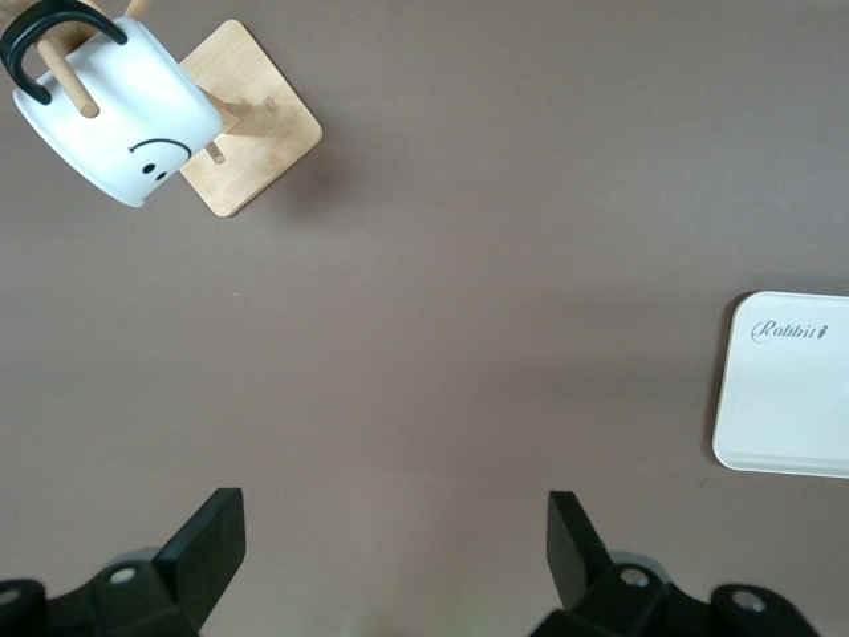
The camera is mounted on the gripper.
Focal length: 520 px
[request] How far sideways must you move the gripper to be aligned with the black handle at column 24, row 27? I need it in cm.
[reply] Left: 20.9 centimeters.
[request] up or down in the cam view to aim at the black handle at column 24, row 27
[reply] Up.
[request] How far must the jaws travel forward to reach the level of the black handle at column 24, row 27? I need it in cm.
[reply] 13.3 centimeters.
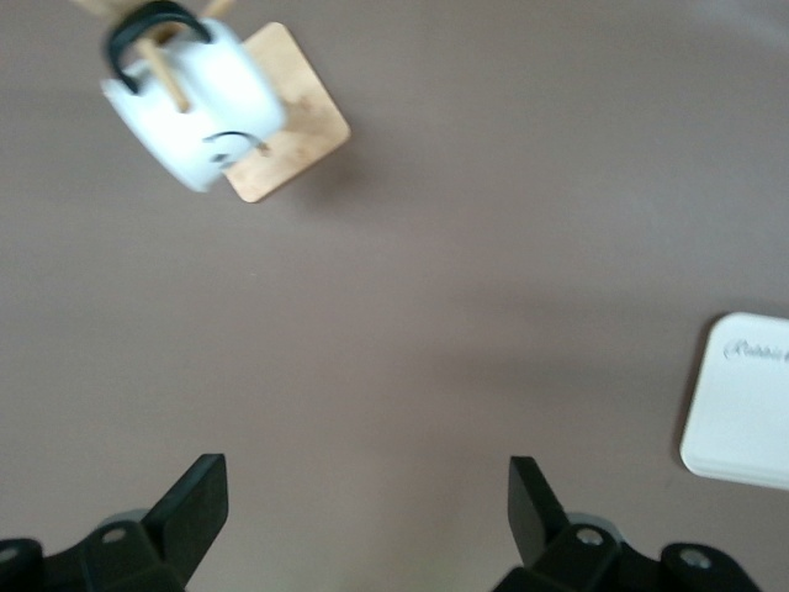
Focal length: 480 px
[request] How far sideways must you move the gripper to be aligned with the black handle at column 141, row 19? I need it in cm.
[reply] Left: 14.2 centimeters.
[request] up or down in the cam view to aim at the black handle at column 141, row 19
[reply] Up.
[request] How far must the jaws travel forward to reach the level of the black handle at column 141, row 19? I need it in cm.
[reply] 13.6 centimeters.
